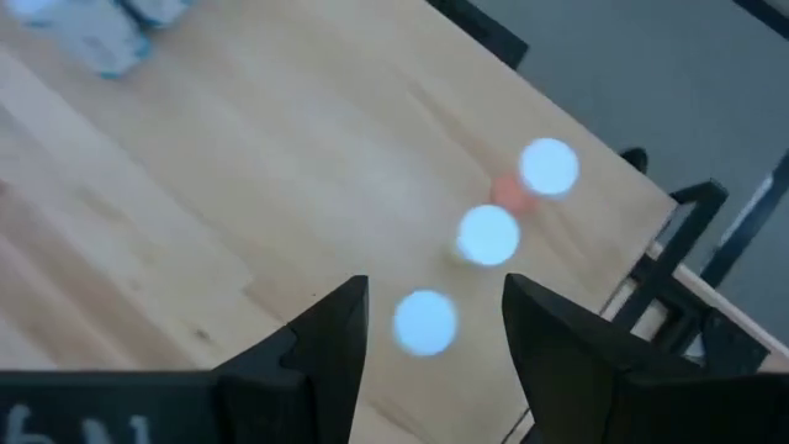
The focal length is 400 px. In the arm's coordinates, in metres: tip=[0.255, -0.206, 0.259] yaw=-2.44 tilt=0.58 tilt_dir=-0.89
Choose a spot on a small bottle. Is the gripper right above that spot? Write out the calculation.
Small bottle: at (91, 26)
Spot straight below the gripper: (421, 303)
Offset right in the picture ≈ -0.166 m
Offset up in the picture ≈ 0.139 m
Picture right, in the arm's axes = (cos(yaw), sin(yaw)) = (cos(-2.44), sin(-2.44)) = (-0.764, -0.645)
Picture up, in the arm's axes = (-sin(yaw), cos(yaw)) = (0.645, -0.764)
Move = offset right × picture right + offset up × picture up = -0.166 × (-0.764, -0.645) + 0.139 × (0.645, -0.764) = (0.216, 0.001) m
New position = tip + move = (0.255, -0.206) + (0.216, 0.001) = (0.471, -0.205) m
Length of the move = √(0.216² + 0.001²) = 0.216 m
Lined up (within 0.02 m)? 0.216 ≥ 0.02, so no
